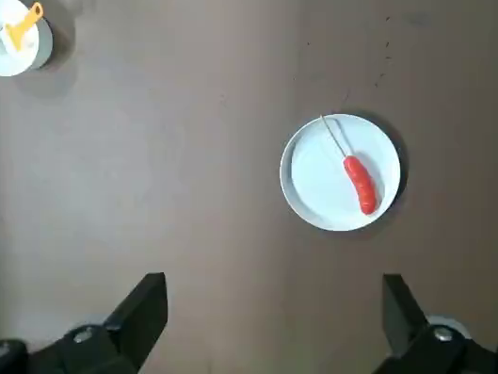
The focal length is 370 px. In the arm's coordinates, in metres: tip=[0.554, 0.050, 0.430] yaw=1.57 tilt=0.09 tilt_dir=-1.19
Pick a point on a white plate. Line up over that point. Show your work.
White plate: pixel (317, 187)
Going straight down, the gripper lands at: (314, 144)
Offset right in the picture ~ 0.005 m
Offset up in the picture ~ -0.069 m
Picture right, in the arm's axes = (cos(yaw), sin(yaw)) = (cos(1.57), sin(1.57)) = (0.001, 1.000)
Picture up, in the arm's axes = (-sin(yaw), cos(yaw)) = (-1.000, 0.001)
Move = offset right * picture right + offset up * picture up = 0.005 * (0.001, 1.000) + (-0.069) * (-1.000, 0.001) = (0.069, 0.005) m
Goal = tip + move = (0.554, 0.050) + (0.069, 0.005) = (0.623, 0.055) m
Distance to move = sqrt(0.069**2 + 0.005**2) = 0.069 m
Already lined up (within 0.02 m)? 0.069 >= 0.02, so no
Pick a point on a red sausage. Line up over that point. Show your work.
Red sausage: pixel (357, 171)
Going straight down, the gripper lands at: (314, 144)
Offset right in the picture ~ 0.065 m
Offset up in the picture ~ -0.038 m
Picture right, in the arm's axes = (cos(yaw), sin(yaw)) = (cos(1.57), sin(1.57)) = (0.001, 1.000)
Picture up, in the arm's axes = (-sin(yaw), cos(yaw)) = (-1.000, 0.001)
Move = offset right * picture right + offset up * picture up = 0.065 * (0.001, 1.000) + (-0.038) * (-1.000, 0.001) = (0.038, 0.065) m
Goal = tip + move = (0.554, 0.050) + (0.038, 0.065) = (0.592, 0.115) m
Distance to move = sqrt(0.038**2 + 0.065**2) = 0.075 m
Already lined up (within 0.02 m)? 0.075 >= 0.02, so no
